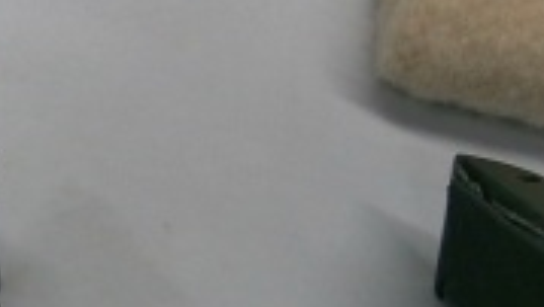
<question>The spot at (x=10, y=196) from the spot at (x=484, y=196), distance (cm)? A rough figure will do.</question>
<answer>7</answer>
<question>How far is the spot at (x=10, y=196) from where the picture was taken (cm)? A rough figure will do.</question>
<answer>11</answer>
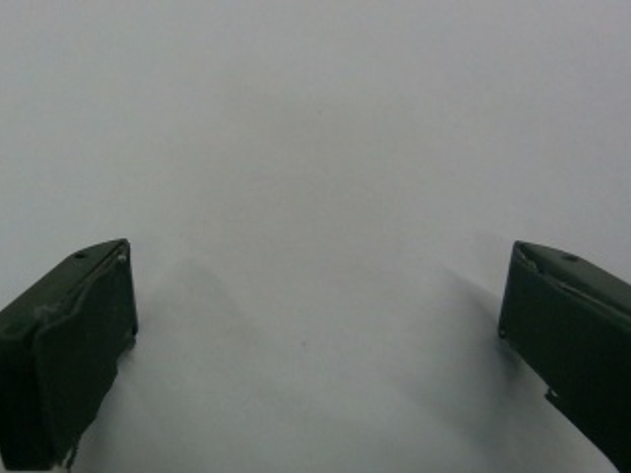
<question>The spot at (x=450, y=196) from the spot at (x=588, y=225), distance (cm)? A rough figure will do.</question>
<answer>4</answer>
<question>How far is the spot at (x=588, y=225) from where the picture was taken (cm)? A rough figure will do.</question>
<answer>12</answer>
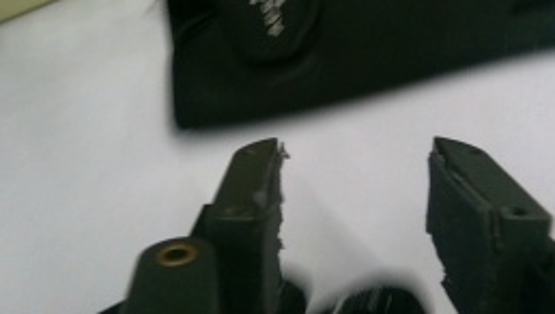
<question>The spot at (x=29, y=252) from the spot at (x=508, y=252), distance (cm)? A rough figure will do.</question>
<answer>15</answer>
<question>How far is the spot at (x=538, y=80) from where the picture was taken (cm)? A rough figure will do.</question>
<answer>18</answer>
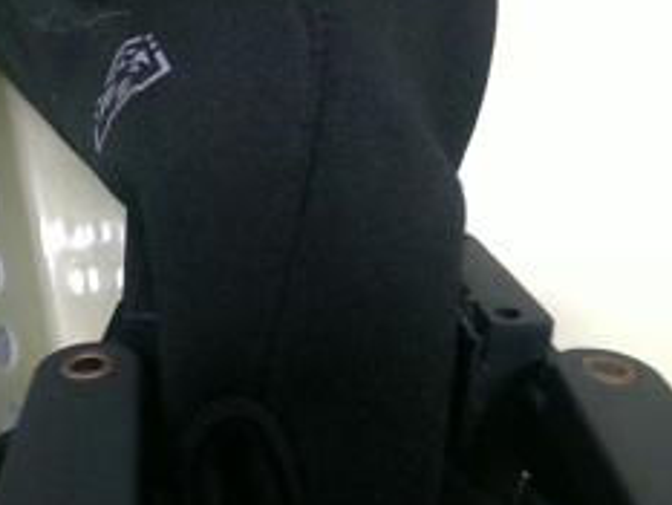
<question>The spot at (x=350, y=154) from the spot at (x=425, y=480), distance (cm)? A rough figure will do.</question>
<answer>4</answer>
<question>How far is the spot at (x=258, y=24) from where the picture was taken (cm)? A rough figure will do.</question>
<answer>8</answer>
